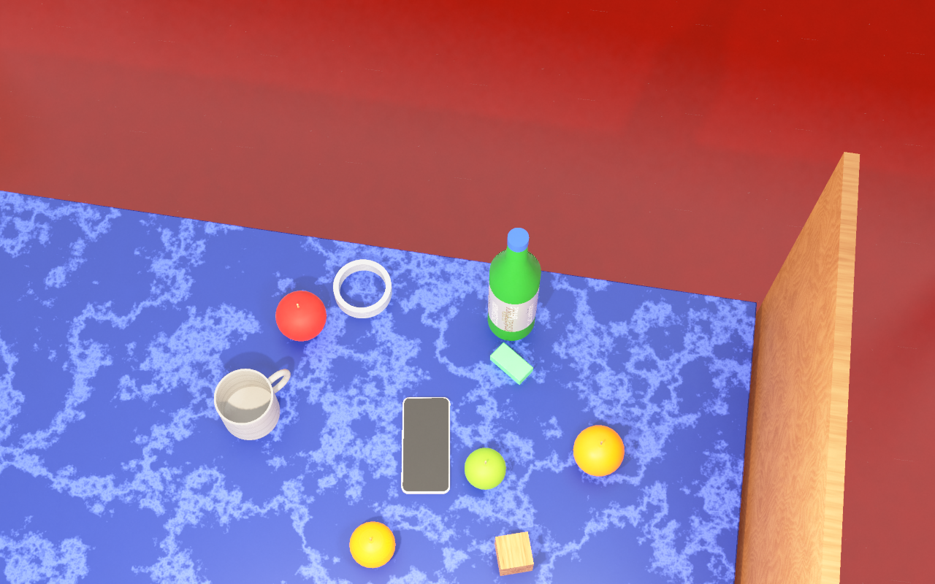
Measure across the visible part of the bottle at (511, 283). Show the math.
Actual size ≈ 7.4 cm
Opposite edges: (489, 282), (539, 285)
Size in pixels = √((539 − 489)² + (285 − 282)²) = 50 px
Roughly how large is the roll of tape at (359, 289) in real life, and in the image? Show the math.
Actual size ≈ 9.6 cm
Opposite edges: (333, 289), (391, 289)
Size in pixels = 391 − 333 = 58 px
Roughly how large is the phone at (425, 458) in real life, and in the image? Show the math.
Actual size ≈ 15.1 cm
Opposite edges: (425, 397), (425, 493)
Size in pixels = 493 − 397 = 96 px
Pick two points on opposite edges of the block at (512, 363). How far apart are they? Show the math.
Actual size ≈ 6.4 cm
Opposite edges: (496, 350), (527, 377)
Size in pixels = √((527 − 496)² + (377 − 350)²) = 41 px
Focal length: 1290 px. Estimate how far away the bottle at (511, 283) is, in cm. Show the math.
Distance from the camera = focal length × actual size / size in pixels = 1290 × 7.4 / 50 = 190.9 cm
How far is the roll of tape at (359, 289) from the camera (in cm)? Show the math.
Distance from the camera = focal length × actual size / size in pixels = 1290 × 9.6 / 58 = 213.5 cm
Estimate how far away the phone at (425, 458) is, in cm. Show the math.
Distance from the camera = focal length × actual size / size in pixels = 1290 × 15.1 / 96 = 202.9 cm
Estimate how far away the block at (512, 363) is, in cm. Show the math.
Distance from the camera = focal length × actual size / size in pixels = 1290 × 6.4 / 41 = 201.4 cm
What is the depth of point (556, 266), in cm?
294.9
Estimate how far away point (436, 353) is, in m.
2.044
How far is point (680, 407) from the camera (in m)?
2.008
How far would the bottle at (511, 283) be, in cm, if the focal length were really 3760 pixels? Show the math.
Distance from the camera = focal length × actual size / size in pixels = 3760 × 7.4 / 50 = 556.5 cm
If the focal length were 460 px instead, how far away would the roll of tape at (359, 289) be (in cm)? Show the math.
Distance from the camera = focal length × actual size / size in pixels = 460 × 9.6 / 58 = 76.1 cm
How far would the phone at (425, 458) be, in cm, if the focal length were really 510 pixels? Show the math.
Distance from the camera = focal length × actual size / size in pixels = 510 × 15.1 / 96 = 80.2 cm
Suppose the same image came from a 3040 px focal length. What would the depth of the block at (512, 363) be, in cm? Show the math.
Distance from the camera = focal length × actual size / size in pixels = 3040 × 6.4 / 41 = 474.5 cm
